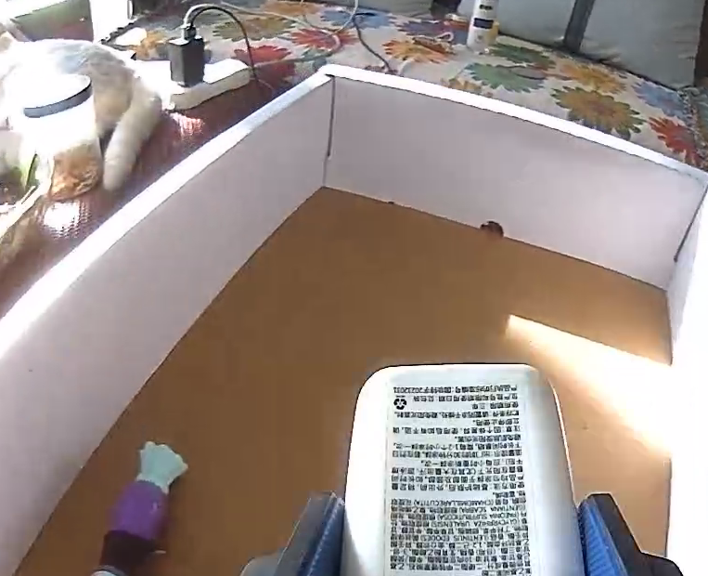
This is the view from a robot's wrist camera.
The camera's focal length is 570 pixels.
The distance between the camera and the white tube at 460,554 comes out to 10cm.
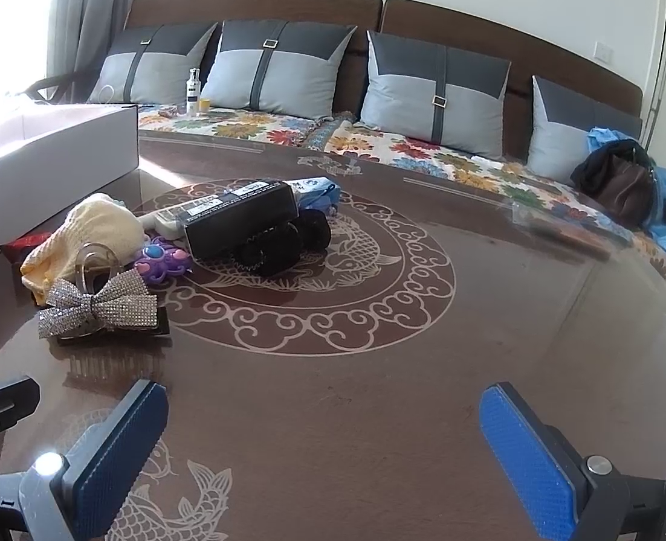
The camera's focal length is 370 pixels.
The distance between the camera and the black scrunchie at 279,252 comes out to 31cm.
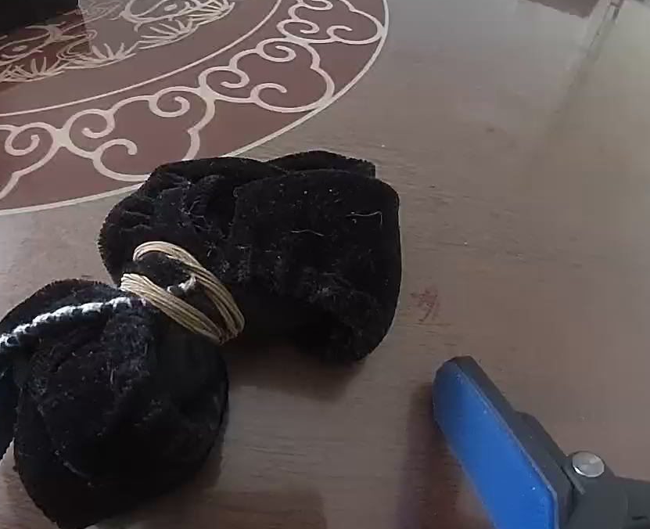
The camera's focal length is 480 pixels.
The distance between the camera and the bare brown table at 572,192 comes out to 17cm.
